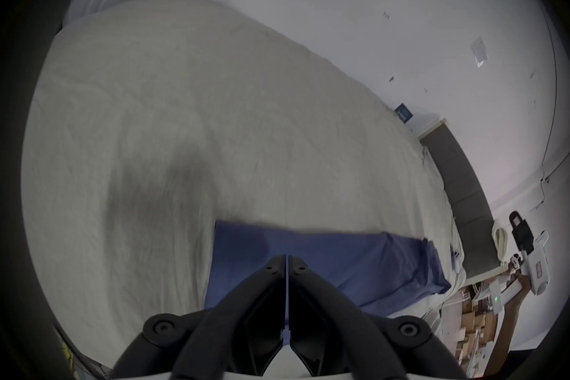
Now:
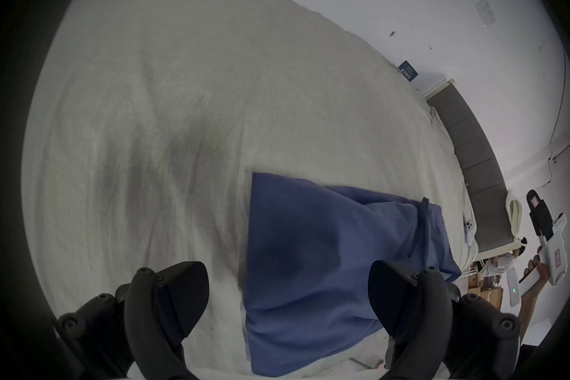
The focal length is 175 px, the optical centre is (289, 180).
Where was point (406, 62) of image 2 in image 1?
[402, 104]
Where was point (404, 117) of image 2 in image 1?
[397, 164]
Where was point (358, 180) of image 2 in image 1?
[359, 225]
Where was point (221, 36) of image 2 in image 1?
[260, 101]
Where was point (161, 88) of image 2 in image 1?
[225, 151]
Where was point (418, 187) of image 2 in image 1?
[407, 225]
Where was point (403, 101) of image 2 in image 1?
[397, 148]
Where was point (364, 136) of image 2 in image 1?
[364, 189]
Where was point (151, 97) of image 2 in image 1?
[219, 159]
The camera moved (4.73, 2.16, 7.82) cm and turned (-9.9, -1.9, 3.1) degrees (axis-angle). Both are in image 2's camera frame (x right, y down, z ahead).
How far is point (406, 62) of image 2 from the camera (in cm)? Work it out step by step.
Match in image 1: (402, 104)
Lens distortion: too large to triangulate
Depth ≈ 84.5 cm
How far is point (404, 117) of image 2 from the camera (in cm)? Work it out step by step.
Match in image 1: (397, 164)
Lens distortion: too large to triangulate
Depth ≈ 44.1 cm
